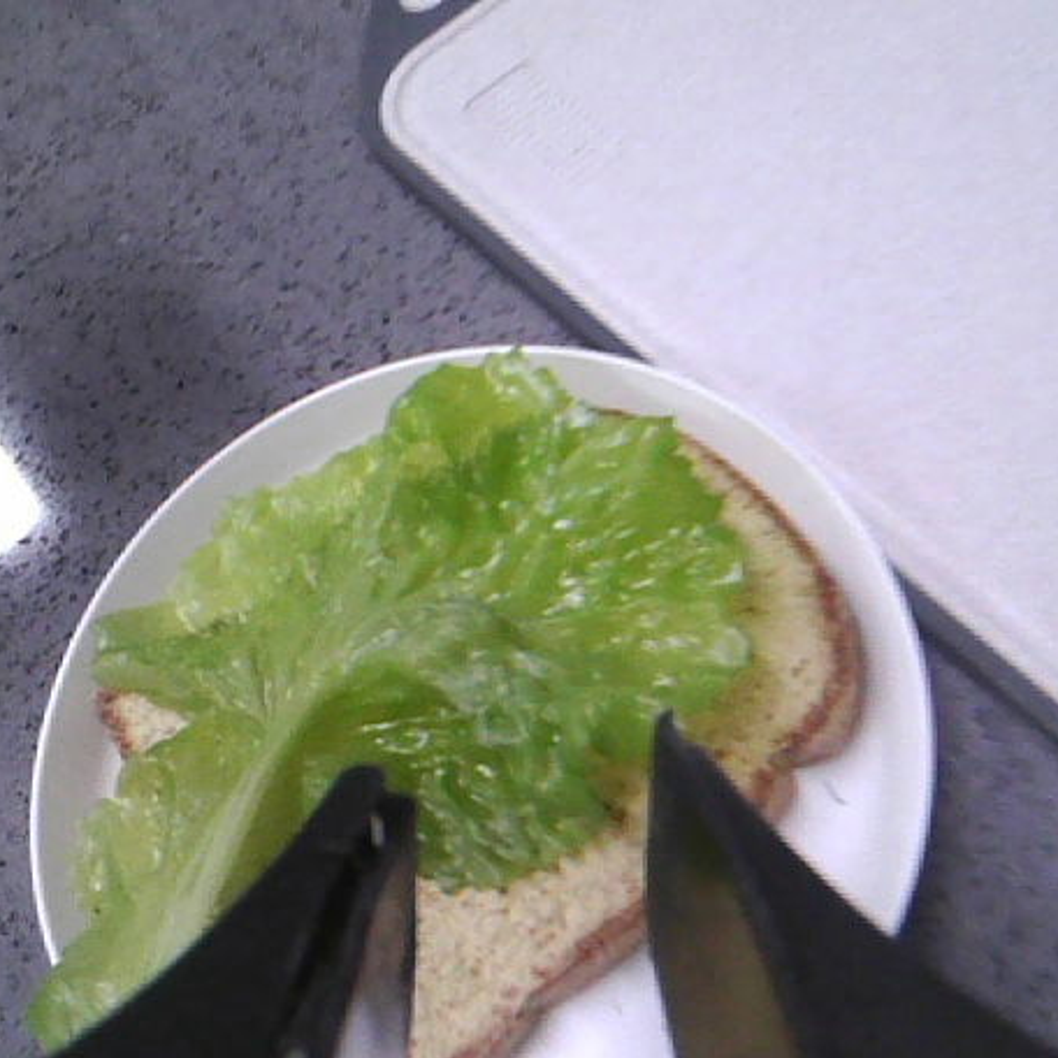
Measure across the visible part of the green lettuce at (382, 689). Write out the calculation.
Actual size ≈ 14.0 cm
Edge pixels: (79, 889), (700, 481)
Size in pixels = √((700 − 79)² + (889 − 481)²) = 743 px
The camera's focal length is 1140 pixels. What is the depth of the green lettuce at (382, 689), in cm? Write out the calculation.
Distance = focal length × actual size ÷ size in pixels = 1140 × 14.0 ÷ 743 = 21.5 cm
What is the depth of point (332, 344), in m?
0.308
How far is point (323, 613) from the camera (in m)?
0.228
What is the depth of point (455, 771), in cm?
21.0
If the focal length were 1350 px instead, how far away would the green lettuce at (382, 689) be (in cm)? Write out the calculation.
Distance = focal length × actual size ÷ size in pixels = 1350 × 14.0 ÷ 743 = 25.4 cm
